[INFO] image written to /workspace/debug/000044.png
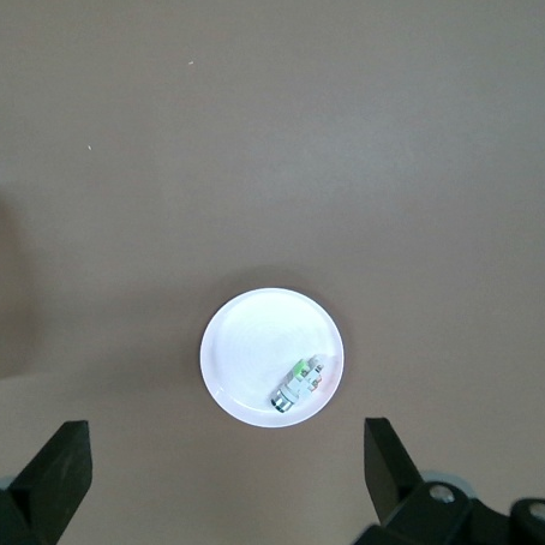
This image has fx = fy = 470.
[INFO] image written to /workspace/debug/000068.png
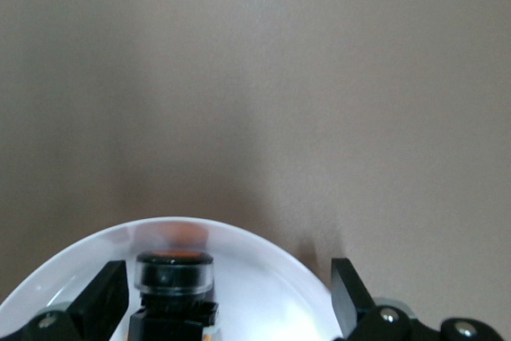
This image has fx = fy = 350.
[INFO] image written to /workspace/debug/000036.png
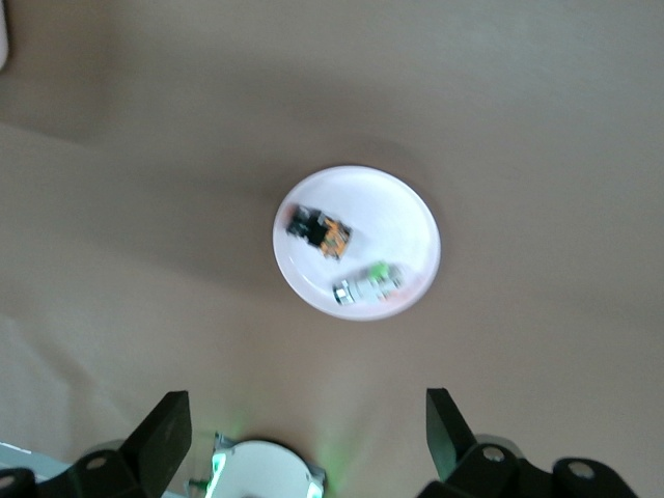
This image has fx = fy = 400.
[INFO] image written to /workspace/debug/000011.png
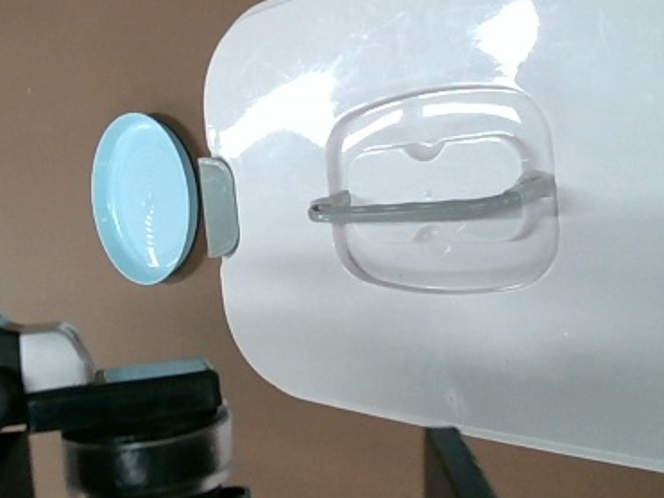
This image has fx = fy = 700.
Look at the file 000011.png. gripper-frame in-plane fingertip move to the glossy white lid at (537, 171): 0.126 metres to the right / 0.052 metres up
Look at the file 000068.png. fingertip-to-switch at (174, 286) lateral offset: 0.022 metres to the left
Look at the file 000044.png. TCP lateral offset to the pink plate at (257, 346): 0.013 metres to the right
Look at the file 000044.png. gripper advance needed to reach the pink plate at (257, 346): 0.430 metres
